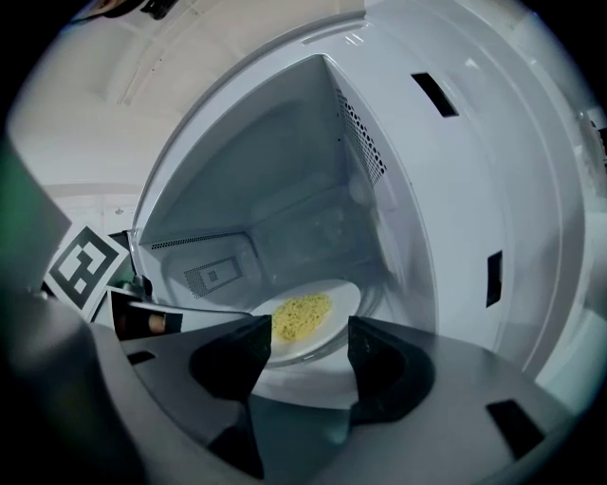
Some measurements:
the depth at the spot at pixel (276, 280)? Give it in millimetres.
385 millimetres.
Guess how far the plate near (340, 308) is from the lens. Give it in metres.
0.133 metres.
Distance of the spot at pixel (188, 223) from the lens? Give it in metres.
0.170 metres.
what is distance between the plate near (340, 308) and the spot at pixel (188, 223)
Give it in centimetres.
22.7 centimetres.
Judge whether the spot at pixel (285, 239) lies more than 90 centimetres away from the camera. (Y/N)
N.
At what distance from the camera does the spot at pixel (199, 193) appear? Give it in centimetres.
12.2 centimetres.
